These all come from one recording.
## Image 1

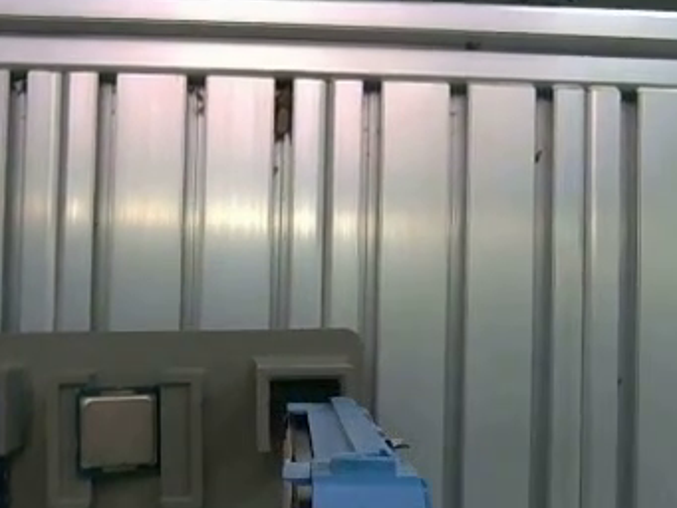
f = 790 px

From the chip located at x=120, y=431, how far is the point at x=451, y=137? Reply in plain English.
My estimate is 0.199 m.
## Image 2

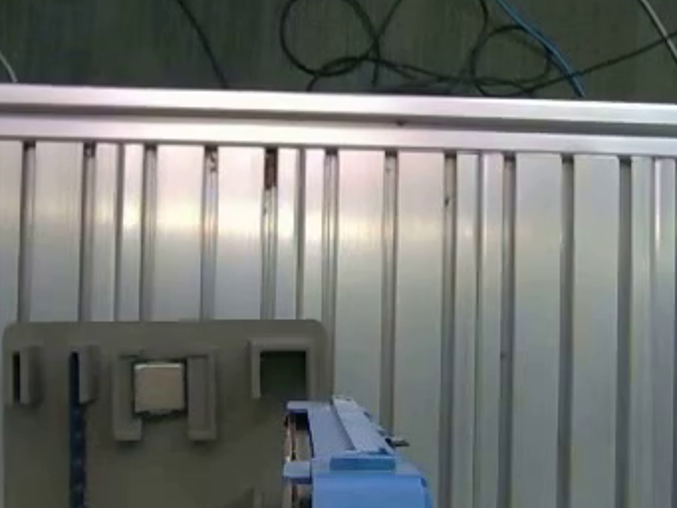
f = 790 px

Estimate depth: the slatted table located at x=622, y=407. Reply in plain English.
Close to 0.532 m.
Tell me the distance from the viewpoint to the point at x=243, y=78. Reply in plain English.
1.375 m, roughly.
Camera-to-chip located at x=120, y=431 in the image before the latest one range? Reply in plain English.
Roughly 0.326 m from the viewpoint.
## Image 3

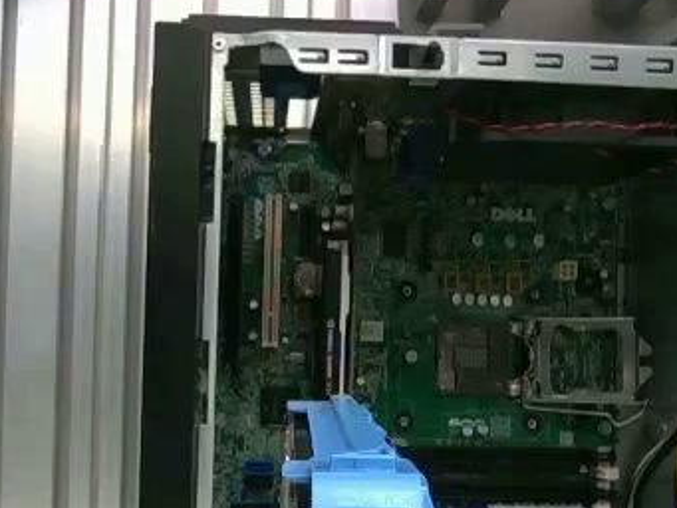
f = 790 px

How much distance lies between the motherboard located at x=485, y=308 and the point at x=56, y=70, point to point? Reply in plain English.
It's about 0.290 m.
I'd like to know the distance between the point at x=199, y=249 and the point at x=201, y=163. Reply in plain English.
Close to 0.032 m.
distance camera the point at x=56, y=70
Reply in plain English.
Maybe 0.469 m.
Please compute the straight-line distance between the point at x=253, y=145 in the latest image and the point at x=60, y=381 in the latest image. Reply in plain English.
Best guess: 0.179 m.
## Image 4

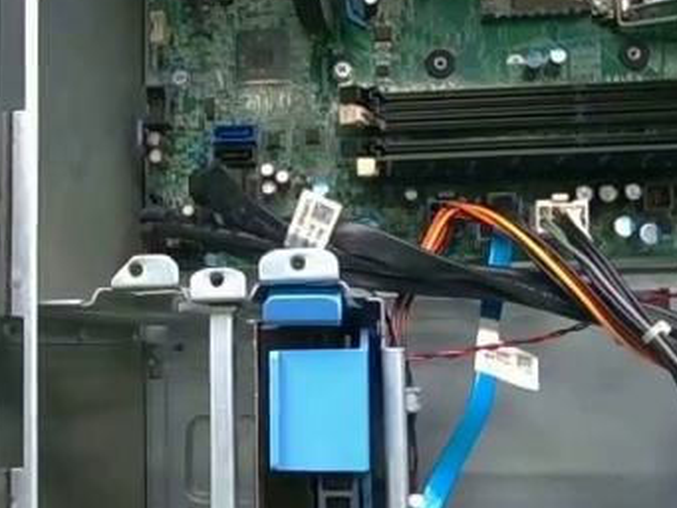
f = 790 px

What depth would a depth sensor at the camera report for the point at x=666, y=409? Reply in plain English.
The camera is 0.318 m from the point at x=666, y=409.
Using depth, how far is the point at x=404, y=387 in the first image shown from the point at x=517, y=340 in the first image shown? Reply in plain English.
It comes to 0.056 m.
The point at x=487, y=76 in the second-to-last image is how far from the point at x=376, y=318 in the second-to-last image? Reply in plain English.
They're about 0.184 m apart.
